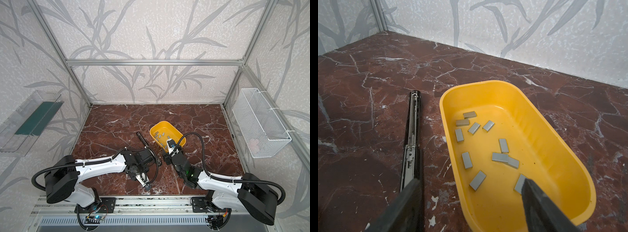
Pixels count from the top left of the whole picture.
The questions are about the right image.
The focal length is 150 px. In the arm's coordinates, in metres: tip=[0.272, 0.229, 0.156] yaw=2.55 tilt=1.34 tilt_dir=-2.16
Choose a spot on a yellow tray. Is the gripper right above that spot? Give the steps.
Yellow tray: at (492, 81)
Going straight down, the gripper lands at: (467, 223)
Offset right in the picture: about 0.053 m
Offset up in the picture: about 0.231 m
Picture right, in the arm's axes = (cos(yaw), sin(yaw)) = (cos(2.55), sin(2.55)) = (-0.830, 0.558)
Picture up, in the arm's axes = (-sin(yaw), cos(yaw)) = (-0.558, -0.830)
Move = offset right * picture right + offset up * picture up = 0.053 * (-0.830, 0.558) + 0.231 * (-0.558, -0.830) = (-0.173, -0.162) m
Target = tip + move = (0.272, 0.229) + (-0.173, -0.162) = (0.099, 0.067) m
Distance to move = sqrt((-0.173)^2 + (-0.162)^2) = 0.237 m
Lined up (within 0.02 m)? 0.237 >= 0.02, so no
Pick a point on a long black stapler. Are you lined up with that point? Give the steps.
Long black stapler: at (412, 132)
Going straight down, the gripper lands at: (467, 223)
Offset right in the picture: about -0.100 m
Offset up in the picture: about 0.134 m
Picture right, in the arm's axes = (cos(yaw), sin(yaw)) = (cos(2.55), sin(2.55)) = (-0.830, 0.558)
Picture up, in the arm's axes = (-sin(yaw), cos(yaw)) = (-0.558, -0.830)
Move = offset right * picture right + offset up * picture up = -0.100 * (-0.830, 0.558) + 0.134 * (-0.558, -0.830) = (0.008, -0.167) m
Target = tip + move = (0.272, 0.229) + (0.008, -0.167) = (0.280, 0.062) m
Distance to move = sqrt(0.008^2 + (-0.167)^2) = 0.167 m
Lined up (within 0.02 m)? 0.167 >= 0.02, so no
